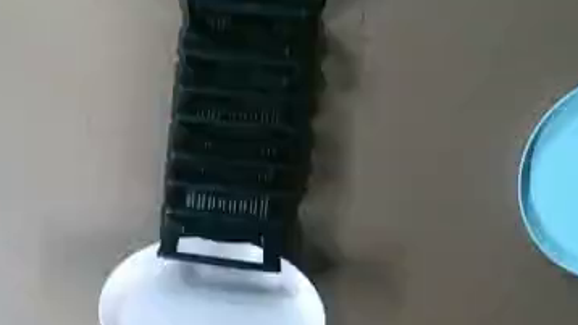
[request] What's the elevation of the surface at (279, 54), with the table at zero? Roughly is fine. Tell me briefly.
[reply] It's 3cm up.
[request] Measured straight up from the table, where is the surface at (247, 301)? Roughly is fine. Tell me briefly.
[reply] It's 5cm up.
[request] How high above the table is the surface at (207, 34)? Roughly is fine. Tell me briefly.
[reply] It's 2cm up.
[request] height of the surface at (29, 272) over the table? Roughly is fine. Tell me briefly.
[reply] It's 0cm up.
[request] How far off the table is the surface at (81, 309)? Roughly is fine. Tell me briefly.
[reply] Its height is 0cm.
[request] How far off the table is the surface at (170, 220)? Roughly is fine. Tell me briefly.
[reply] Its height is 4cm.
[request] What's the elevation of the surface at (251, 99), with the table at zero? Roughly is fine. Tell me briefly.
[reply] It's 3cm up.
